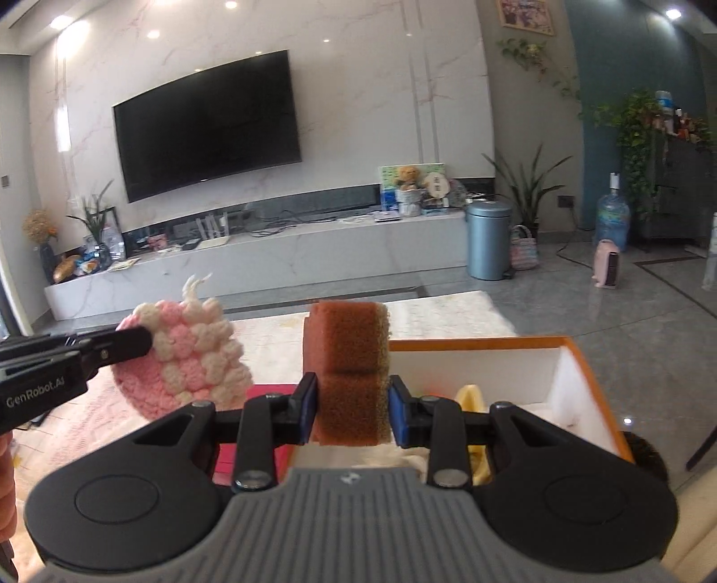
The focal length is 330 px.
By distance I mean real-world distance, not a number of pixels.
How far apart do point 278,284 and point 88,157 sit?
5.769 ft

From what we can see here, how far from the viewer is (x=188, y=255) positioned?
179.9cm

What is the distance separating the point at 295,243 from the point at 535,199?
1.463 meters

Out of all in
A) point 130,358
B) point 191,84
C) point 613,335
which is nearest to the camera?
point 130,358

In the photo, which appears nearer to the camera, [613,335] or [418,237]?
[613,335]

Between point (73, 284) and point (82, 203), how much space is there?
610mm

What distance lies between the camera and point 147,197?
1.778 meters

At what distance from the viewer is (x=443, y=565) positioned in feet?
0.122

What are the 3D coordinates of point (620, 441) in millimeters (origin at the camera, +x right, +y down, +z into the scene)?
(235, 122, 208)

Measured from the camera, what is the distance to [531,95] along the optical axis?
1667 mm

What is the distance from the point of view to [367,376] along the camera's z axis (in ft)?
0.409

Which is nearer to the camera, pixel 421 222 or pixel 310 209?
pixel 421 222

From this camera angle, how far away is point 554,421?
364mm

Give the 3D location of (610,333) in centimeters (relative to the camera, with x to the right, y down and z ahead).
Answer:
(110.1, 13.0, 113.8)

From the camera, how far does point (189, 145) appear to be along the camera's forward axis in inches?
65.52

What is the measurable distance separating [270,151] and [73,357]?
187.3 cm

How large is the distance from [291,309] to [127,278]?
1172 mm

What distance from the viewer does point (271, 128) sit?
5.451ft

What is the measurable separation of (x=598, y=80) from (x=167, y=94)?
291.4 centimetres

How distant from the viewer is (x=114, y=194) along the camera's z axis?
181.1 centimetres

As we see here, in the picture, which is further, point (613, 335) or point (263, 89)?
point (263, 89)

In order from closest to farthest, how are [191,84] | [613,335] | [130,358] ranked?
1. [130,358]
2. [613,335]
3. [191,84]

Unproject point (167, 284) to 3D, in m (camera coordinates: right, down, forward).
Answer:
(-1.165, -0.116, 1.861)
